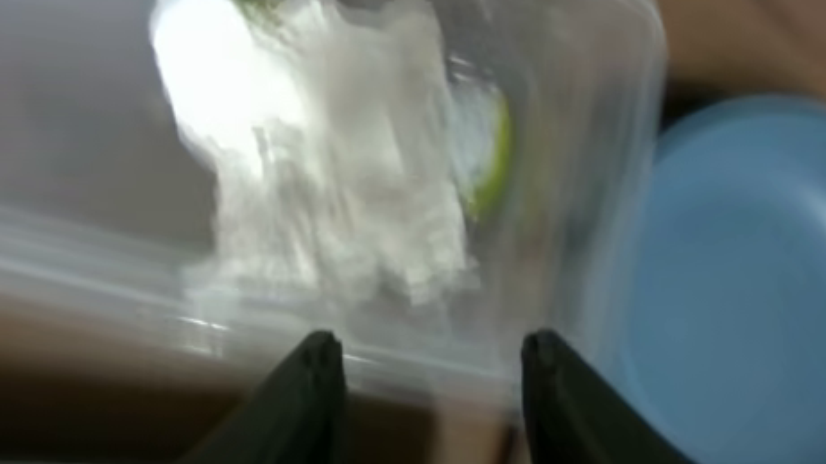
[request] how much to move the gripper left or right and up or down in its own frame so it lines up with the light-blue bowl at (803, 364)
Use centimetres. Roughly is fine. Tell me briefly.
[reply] Move 19 centimetres right and 15 centimetres down.
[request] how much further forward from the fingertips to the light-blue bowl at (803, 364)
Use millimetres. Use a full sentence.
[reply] Counting only the direction the gripper points, the light-blue bowl at (803, 364) is ahead of the jaw tips by 140 millimetres.
